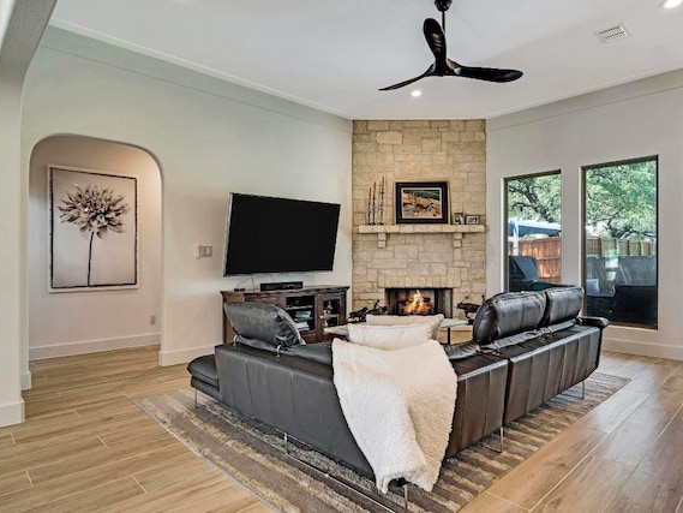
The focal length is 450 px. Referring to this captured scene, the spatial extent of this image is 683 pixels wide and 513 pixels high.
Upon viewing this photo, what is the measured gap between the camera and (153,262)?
238 inches

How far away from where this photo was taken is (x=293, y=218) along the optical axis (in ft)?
18.6

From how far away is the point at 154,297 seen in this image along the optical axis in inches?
237

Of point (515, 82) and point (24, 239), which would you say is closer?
point (24, 239)

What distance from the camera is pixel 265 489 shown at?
2.25 meters

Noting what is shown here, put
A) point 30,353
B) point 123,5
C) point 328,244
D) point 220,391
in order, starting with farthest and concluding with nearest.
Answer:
point 328,244 > point 30,353 > point 123,5 > point 220,391

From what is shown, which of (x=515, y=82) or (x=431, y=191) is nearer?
(x=515, y=82)

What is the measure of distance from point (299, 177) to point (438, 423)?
15.1 ft

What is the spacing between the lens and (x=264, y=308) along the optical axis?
2787 mm

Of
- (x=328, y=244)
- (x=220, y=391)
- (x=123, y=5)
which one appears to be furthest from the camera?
(x=328, y=244)

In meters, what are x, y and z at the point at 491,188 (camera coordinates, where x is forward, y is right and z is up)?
(6.67, 2.26, 1.03)

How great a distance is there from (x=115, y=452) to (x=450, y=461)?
1.99 metres

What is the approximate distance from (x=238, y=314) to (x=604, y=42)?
4.22m

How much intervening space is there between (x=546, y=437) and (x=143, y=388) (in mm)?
3259

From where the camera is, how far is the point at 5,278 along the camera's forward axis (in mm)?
3203

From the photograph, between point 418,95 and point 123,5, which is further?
point 418,95

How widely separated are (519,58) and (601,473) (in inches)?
156

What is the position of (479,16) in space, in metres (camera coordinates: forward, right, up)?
(3.78, 1.18, 2.05)

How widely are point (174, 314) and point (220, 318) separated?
1.79ft

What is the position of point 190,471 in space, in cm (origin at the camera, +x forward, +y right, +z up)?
(248, -82, -118)

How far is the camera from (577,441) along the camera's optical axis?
276 centimetres

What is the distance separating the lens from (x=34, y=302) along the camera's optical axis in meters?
5.11

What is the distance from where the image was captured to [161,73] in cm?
480
